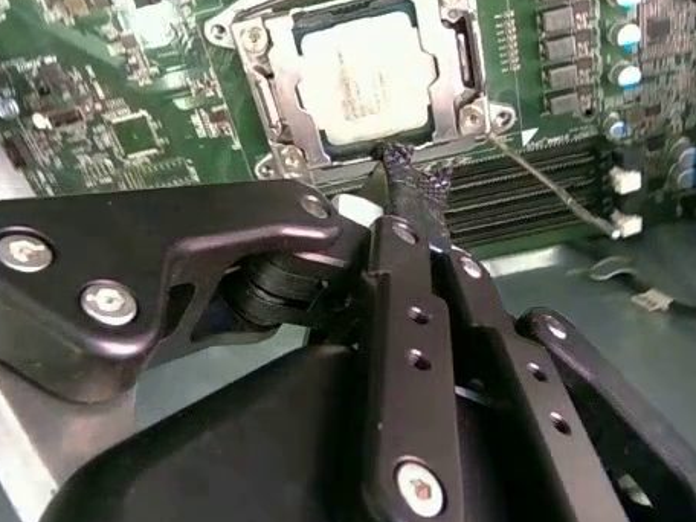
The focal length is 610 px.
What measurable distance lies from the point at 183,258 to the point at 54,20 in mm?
169

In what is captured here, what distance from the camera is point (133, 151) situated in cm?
23.6

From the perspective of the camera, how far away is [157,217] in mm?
89

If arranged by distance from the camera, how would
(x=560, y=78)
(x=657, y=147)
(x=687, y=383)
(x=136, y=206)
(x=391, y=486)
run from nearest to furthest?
(x=391, y=486) → (x=136, y=206) → (x=687, y=383) → (x=560, y=78) → (x=657, y=147)

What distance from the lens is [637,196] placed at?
23.0 centimetres

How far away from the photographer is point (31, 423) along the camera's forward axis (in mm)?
67

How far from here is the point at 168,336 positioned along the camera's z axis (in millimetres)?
93

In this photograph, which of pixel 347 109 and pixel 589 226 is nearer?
pixel 347 109

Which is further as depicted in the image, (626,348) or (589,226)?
(589,226)

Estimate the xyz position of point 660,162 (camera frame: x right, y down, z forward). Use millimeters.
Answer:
(124, -39, 237)

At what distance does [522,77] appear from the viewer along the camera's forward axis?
218mm

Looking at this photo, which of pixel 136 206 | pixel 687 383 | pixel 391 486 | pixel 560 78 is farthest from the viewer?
pixel 560 78

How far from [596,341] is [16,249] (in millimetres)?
195

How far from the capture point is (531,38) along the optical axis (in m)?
0.210

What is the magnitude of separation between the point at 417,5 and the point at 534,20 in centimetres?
4.3

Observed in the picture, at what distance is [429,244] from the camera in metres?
0.125

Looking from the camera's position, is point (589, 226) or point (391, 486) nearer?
point (391, 486)

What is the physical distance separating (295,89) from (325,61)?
0.59 inches

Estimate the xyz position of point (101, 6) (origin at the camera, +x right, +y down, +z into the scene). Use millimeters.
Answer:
(-85, -88, 206)

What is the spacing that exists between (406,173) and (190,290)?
7.4 cm

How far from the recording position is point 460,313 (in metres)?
0.108

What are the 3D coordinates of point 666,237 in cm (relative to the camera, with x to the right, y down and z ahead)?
(13.1, -1.0, 24.7)

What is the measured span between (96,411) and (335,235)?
5.2cm
